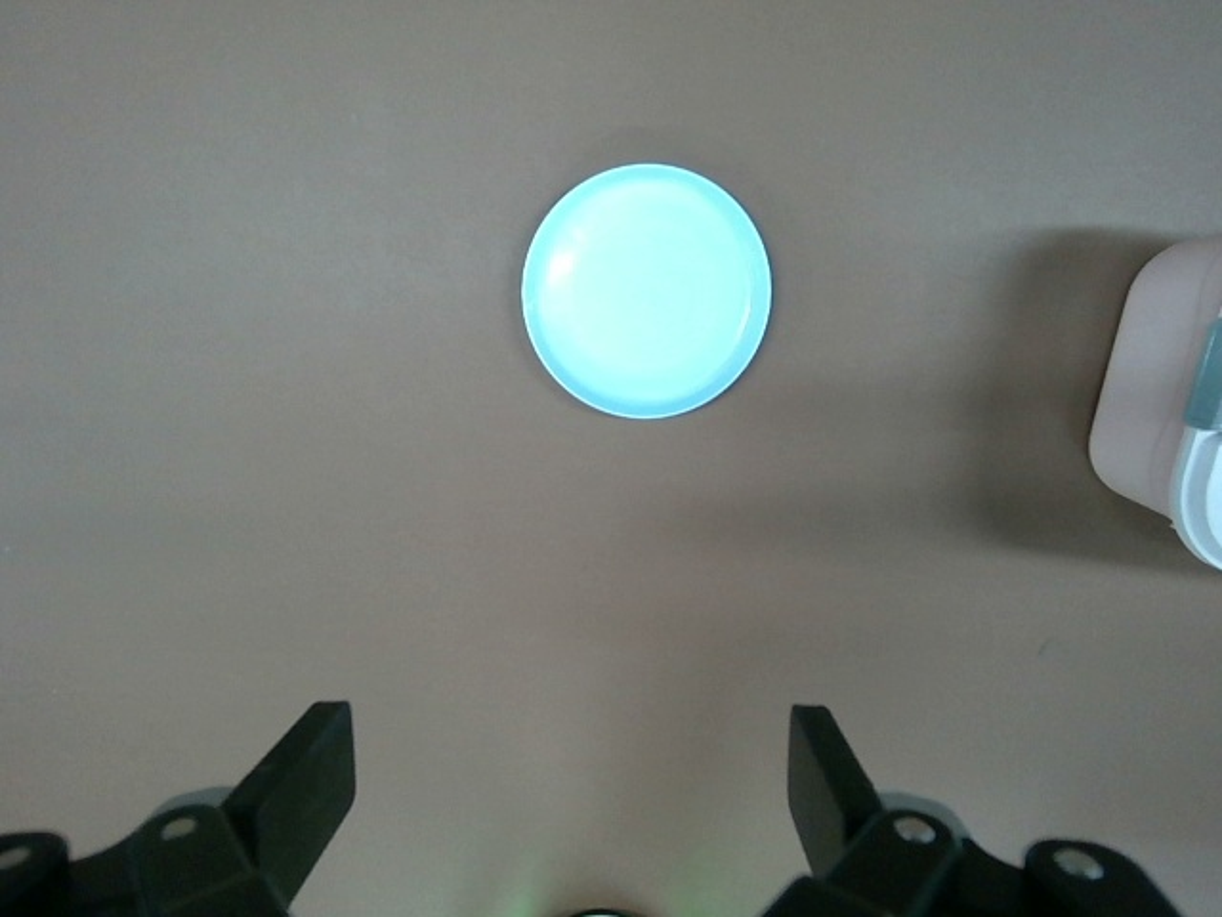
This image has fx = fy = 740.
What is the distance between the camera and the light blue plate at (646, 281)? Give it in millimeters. 560
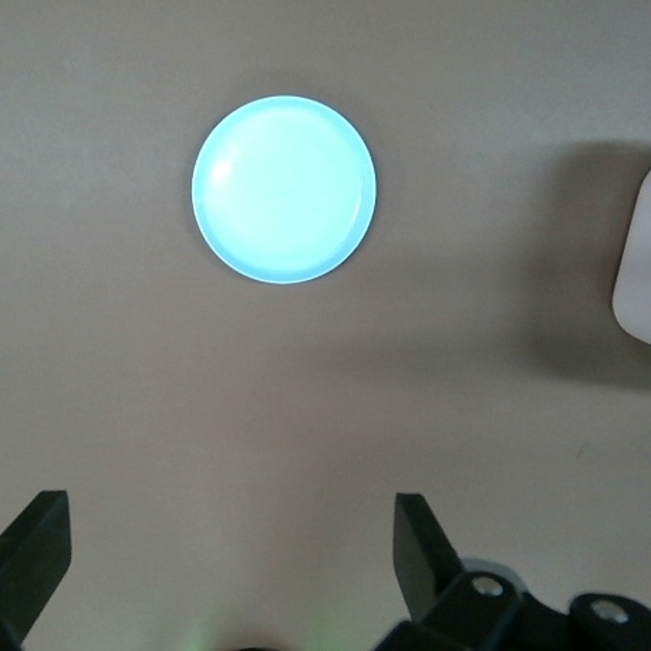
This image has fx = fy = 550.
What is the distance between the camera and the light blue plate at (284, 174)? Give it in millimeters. 564
